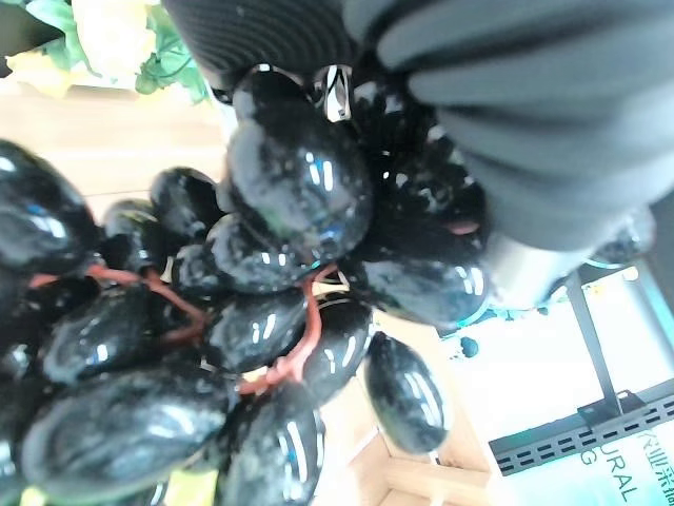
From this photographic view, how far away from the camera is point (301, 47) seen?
0.06m

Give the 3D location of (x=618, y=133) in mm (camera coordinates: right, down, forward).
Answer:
(36, -18, 44)

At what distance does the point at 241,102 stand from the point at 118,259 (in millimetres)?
50

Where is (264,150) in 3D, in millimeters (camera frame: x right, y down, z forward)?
(-14, -22, 60)

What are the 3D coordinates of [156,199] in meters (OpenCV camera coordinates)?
(-0.052, -0.020, 0.092)

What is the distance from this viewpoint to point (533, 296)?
0.08 meters

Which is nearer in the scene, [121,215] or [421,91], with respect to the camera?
[421,91]

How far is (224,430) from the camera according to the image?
0.07m

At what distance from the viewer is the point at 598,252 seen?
120 millimetres

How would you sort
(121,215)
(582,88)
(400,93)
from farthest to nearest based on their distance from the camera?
1. (121,215)
2. (400,93)
3. (582,88)

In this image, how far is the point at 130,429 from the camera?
0.191 feet

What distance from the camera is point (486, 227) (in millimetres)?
68

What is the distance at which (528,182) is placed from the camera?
5.5 centimetres

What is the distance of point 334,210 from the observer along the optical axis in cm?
6.0

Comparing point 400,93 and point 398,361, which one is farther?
point 398,361

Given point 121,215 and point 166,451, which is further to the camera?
point 121,215

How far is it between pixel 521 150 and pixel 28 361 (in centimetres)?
10.0

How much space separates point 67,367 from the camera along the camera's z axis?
0.209 feet

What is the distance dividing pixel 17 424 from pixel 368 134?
8.8 centimetres

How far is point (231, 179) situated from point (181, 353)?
0.04 m

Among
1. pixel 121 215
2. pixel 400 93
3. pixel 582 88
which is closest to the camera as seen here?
pixel 582 88

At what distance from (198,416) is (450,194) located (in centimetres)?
6.6

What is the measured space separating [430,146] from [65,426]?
85 mm
